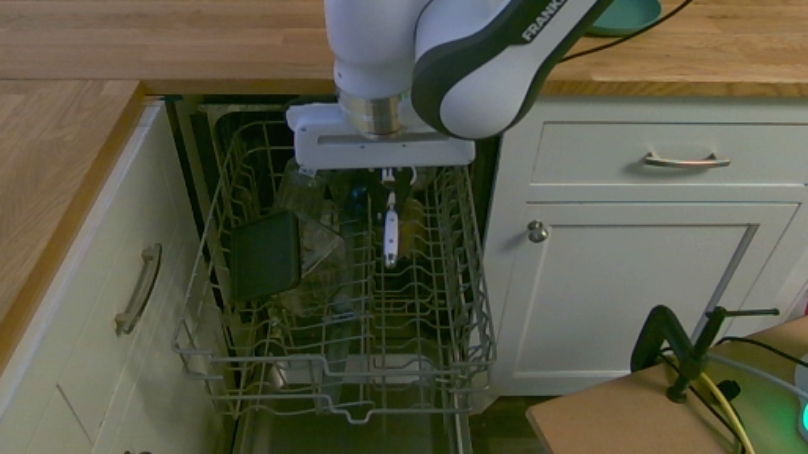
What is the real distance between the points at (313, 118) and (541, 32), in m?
0.278
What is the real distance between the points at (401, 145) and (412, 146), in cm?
1.2
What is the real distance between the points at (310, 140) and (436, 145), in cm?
13.7
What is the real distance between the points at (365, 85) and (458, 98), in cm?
13.0
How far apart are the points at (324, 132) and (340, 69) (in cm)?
9.5
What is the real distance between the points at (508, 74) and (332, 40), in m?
0.177
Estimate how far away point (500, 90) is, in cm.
48.5
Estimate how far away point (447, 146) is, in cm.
67.7
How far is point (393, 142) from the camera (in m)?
0.677
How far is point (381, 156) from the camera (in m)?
0.692
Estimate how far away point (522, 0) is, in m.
0.452
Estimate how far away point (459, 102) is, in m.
0.490
